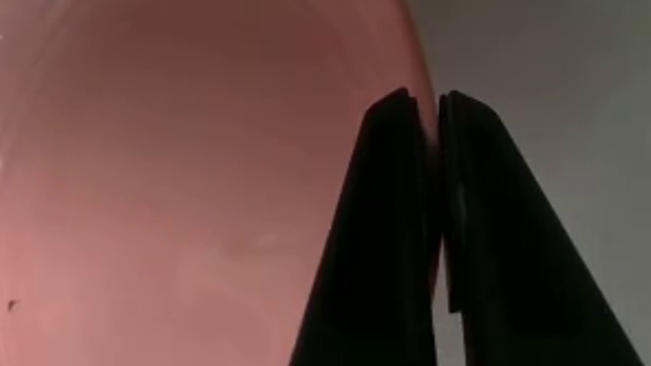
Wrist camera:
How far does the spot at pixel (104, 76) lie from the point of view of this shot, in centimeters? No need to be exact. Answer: Approx. 18 cm.
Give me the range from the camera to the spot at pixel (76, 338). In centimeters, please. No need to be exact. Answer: Approx. 19 cm.
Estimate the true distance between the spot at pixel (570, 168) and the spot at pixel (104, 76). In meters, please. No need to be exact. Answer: Approx. 0.12 m.
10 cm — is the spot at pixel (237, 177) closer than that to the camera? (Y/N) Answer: N.
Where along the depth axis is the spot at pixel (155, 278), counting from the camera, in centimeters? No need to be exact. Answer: Approx. 18 cm.
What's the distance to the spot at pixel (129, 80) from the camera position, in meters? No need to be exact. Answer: Approx. 0.18 m.
